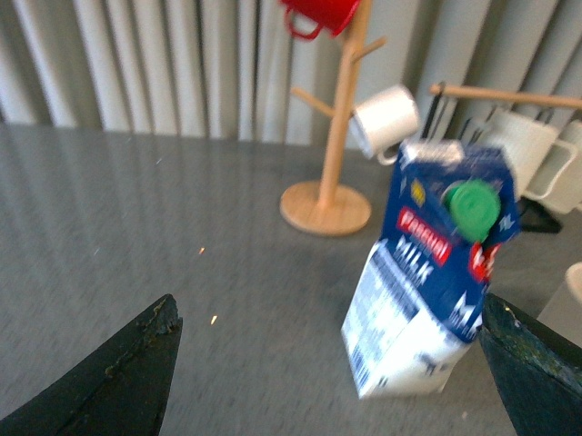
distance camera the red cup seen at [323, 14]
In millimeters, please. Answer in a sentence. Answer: From the lens, the red cup seen at [323, 14] is about 353 millimeters away.
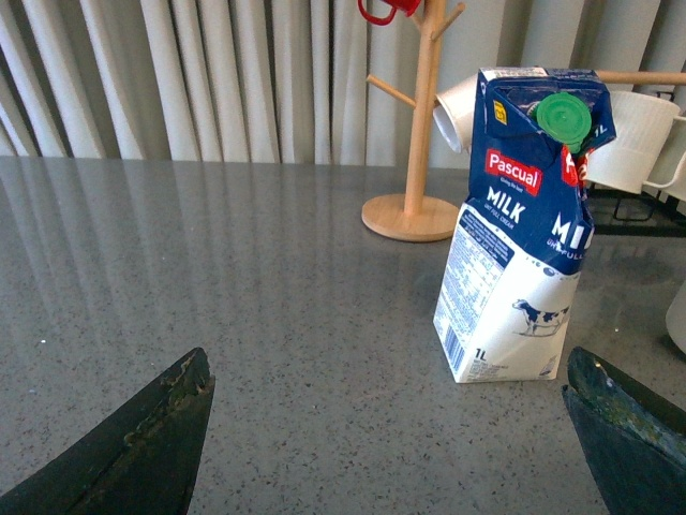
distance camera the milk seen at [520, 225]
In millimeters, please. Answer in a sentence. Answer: From the lens, the milk seen at [520, 225] is about 254 millimeters away.
